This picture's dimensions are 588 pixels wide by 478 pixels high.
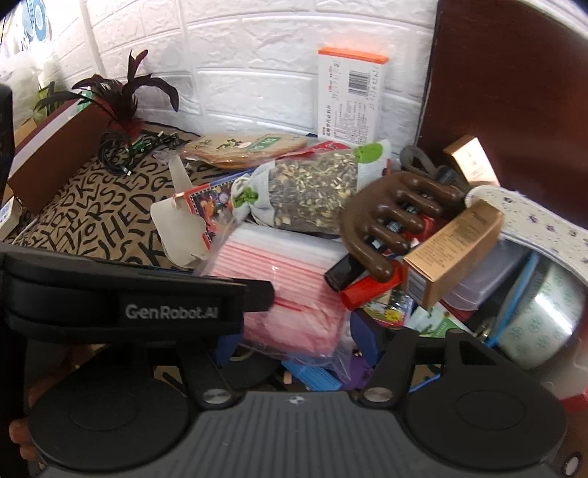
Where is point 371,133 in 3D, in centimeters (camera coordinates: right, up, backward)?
(7.3, 12.0, -25.1)

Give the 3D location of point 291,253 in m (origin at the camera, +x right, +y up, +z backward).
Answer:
(-0.004, -0.001, -0.181)

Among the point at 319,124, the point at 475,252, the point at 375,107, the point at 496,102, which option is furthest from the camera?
the point at 319,124

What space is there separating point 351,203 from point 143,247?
223 millimetres

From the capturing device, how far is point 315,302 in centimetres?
16.0

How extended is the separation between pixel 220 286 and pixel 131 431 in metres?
0.057

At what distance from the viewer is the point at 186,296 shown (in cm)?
7.9

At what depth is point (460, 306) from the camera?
0.161 m

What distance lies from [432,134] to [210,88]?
11.63 inches

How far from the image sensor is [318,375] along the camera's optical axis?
16.2cm

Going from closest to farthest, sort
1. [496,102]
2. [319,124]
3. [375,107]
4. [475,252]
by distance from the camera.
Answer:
1. [475,252]
2. [496,102]
3. [375,107]
4. [319,124]

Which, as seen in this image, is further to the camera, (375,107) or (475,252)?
(375,107)

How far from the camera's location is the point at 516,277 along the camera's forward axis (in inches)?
5.71

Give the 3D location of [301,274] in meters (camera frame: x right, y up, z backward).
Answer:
(0.002, -0.013, -0.171)

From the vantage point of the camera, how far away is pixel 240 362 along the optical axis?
18.2 centimetres

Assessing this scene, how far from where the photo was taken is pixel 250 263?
0.178 m

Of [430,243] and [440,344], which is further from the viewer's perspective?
[430,243]

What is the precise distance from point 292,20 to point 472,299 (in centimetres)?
29.4

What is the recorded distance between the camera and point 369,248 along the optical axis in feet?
0.498

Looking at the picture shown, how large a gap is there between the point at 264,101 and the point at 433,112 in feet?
0.664

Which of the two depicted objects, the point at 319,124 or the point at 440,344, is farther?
the point at 319,124

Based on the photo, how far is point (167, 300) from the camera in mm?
73

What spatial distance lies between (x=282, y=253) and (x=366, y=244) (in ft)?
0.186
